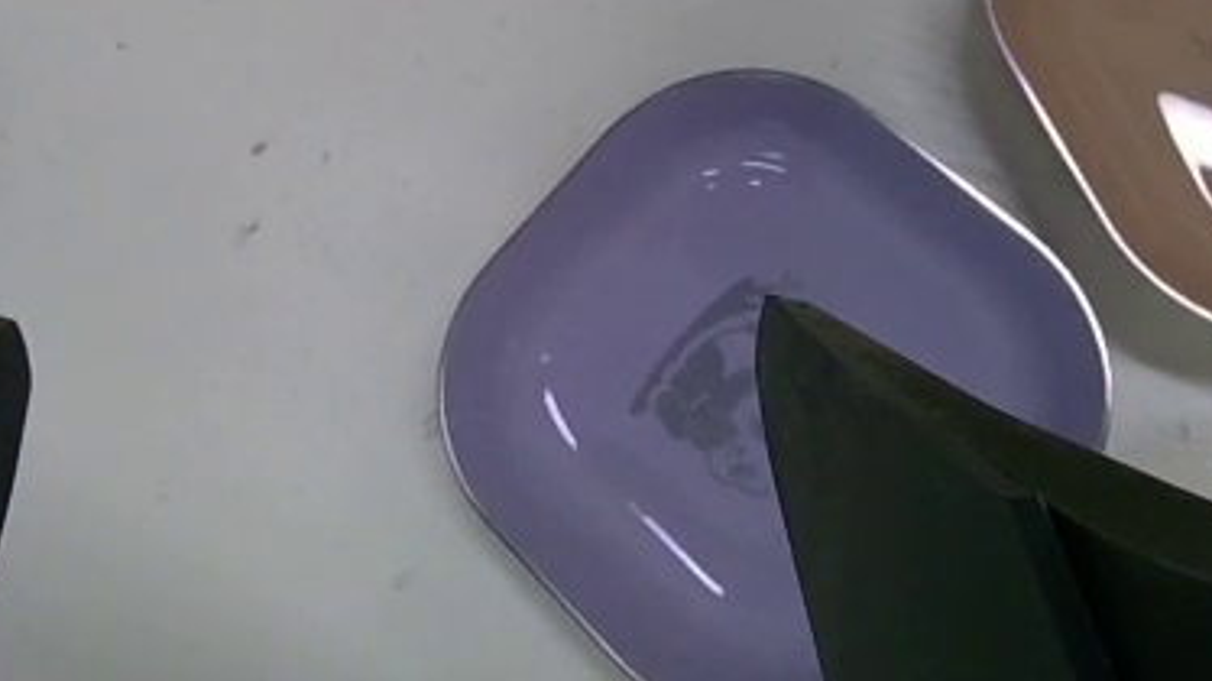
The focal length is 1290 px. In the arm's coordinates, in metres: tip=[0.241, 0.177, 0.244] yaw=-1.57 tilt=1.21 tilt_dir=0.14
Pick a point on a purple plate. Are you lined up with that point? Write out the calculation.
Purple plate: pixel (604, 439)
Going straight down, the gripper lands at: (706, 473)
Offset right in the image ~ -0.027 m
Offset up in the image ~ 0.011 m
Image right, in the arm's axes = (cos(yaw), sin(yaw)) = (cos(-1.57), sin(-1.57)) = (0.001, -1.000)
Image up, in the arm's axes = (-sin(yaw), cos(yaw)) = (1.000, 0.001)
Move = offset right * image right + offset up * image up = -0.027 * (0.001, -1.000) + 0.011 * (1.000, 0.001) = (0.011, 0.027) m
New position = tip + move = (0.241, 0.177) + (0.011, 0.027) = (0.252, 0.204) m
Length of the move = sqrt(0.011**2 + 0.027**2) = 0.029 m
Lined up (within 0.02 m)? 0.029 >= 0.02, so no
